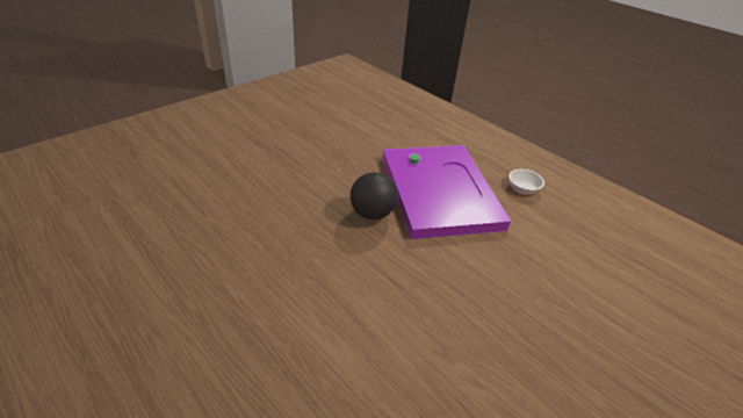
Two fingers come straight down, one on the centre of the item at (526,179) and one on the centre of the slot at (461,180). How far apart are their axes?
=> ~10.7 cm
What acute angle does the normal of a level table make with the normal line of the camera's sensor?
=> ~50°
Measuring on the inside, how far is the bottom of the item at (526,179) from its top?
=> ~1.4 cm
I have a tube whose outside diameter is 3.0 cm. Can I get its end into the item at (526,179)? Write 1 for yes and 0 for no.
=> 1
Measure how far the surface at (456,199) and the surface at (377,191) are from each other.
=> ~13.2 cm
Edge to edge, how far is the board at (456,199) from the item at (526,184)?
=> ~4.1 cm
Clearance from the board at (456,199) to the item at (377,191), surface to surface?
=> ~1.2 cm
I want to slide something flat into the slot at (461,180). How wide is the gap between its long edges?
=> ~4.1 cm
